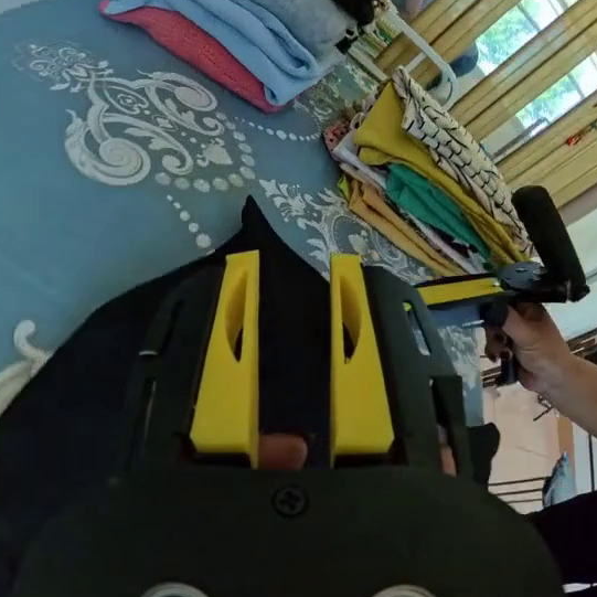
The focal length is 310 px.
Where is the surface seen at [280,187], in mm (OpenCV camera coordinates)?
(-20, -125, 332)

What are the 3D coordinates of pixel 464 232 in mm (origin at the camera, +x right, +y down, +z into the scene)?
(238, -90, 398)

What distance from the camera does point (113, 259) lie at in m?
0.196

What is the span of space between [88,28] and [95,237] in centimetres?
32.2

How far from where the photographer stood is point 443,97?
33.47 inches

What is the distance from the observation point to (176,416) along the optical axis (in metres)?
0.067

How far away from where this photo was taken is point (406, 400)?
0.072 metres

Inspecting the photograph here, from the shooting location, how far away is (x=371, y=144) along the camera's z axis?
337mm

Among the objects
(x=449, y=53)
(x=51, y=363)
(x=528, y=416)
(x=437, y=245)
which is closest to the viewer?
(x=51, y=363)

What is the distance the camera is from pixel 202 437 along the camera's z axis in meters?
0.064

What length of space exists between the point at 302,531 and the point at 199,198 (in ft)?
0.875

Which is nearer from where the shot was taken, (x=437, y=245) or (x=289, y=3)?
(x=289, y=3)

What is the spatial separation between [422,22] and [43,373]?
3.942 feet

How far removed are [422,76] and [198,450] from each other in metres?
1.131

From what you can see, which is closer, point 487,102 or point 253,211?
point 253,211

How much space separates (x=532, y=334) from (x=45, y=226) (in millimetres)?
409

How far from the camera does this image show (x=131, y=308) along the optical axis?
0.188 metres

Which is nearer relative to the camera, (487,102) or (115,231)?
(115,231)

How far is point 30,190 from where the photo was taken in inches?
6.57

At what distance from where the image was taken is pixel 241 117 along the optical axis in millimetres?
341

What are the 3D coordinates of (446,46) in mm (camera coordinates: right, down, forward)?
(495, -804, 723)

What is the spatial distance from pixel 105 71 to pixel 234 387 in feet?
1.208

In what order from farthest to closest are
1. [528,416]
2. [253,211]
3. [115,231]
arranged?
[528,416], [253,211], [115,231]
